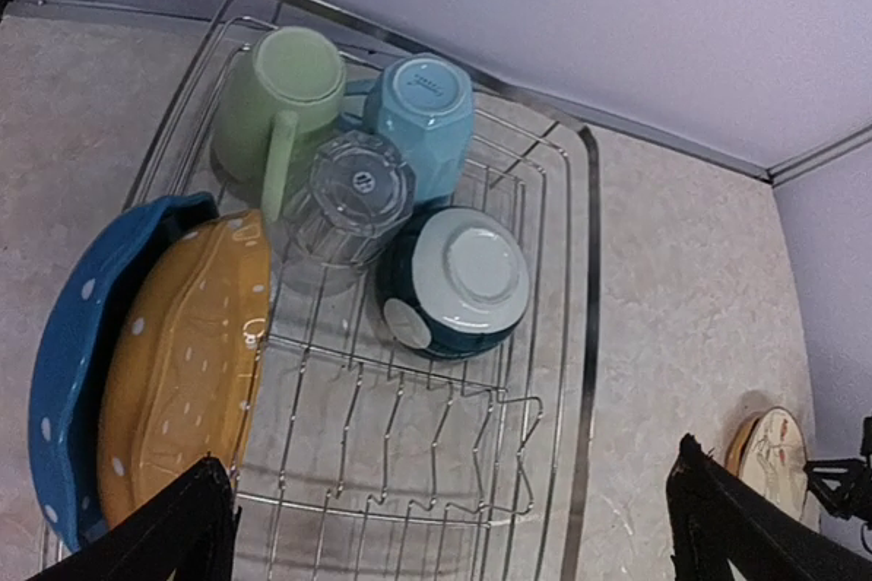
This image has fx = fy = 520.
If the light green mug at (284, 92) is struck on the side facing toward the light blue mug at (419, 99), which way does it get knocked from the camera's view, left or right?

left

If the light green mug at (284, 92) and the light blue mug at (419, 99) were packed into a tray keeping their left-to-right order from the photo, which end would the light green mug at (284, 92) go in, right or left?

left

